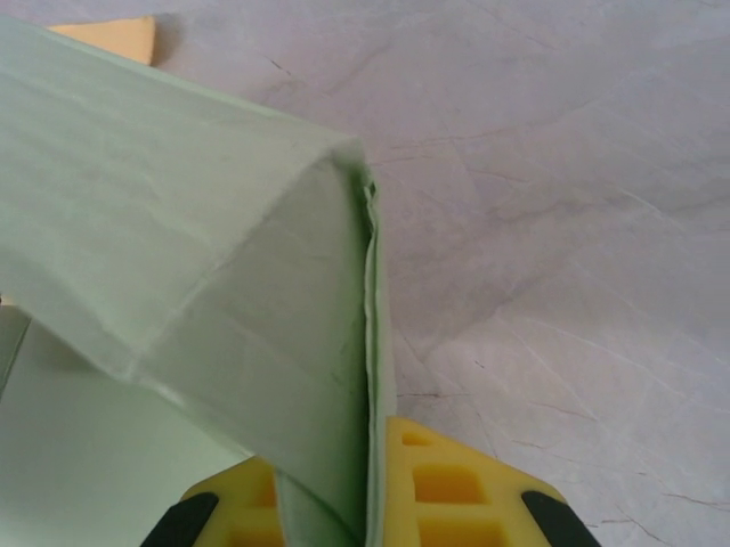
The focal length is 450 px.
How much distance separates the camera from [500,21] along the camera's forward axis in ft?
0.678

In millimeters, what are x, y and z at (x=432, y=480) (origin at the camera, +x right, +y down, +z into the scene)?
(12, 33, 71)

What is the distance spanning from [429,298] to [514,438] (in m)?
0.068

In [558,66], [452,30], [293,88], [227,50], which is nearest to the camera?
[558,66]

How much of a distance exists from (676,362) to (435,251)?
102mm

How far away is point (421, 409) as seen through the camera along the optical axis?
0.649 feet

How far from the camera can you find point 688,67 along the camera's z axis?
0.174m

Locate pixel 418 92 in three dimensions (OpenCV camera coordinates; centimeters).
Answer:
(2.9, -8.9, 21.9)

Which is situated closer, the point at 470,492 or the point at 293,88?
the point at 470,492

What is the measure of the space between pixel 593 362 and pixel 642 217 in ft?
0.197

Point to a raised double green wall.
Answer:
[286, 343]

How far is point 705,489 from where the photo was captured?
0.508ft

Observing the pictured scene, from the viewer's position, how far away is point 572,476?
0.171 m

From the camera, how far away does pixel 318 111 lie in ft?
0.789

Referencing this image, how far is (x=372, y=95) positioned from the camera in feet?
0.750

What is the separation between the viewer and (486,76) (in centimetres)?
20.6

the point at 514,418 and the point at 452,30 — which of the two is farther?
the point at 452,30
